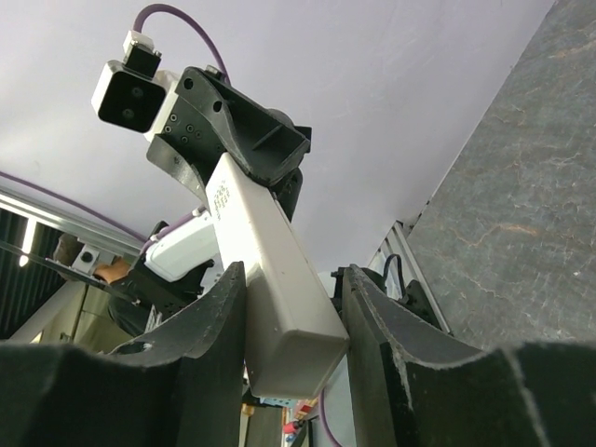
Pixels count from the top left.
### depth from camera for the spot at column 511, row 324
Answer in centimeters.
Close to 43.3 cm.

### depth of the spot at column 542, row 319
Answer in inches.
It's about 15.6 in away.

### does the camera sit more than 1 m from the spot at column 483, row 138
No

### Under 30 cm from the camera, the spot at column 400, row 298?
No

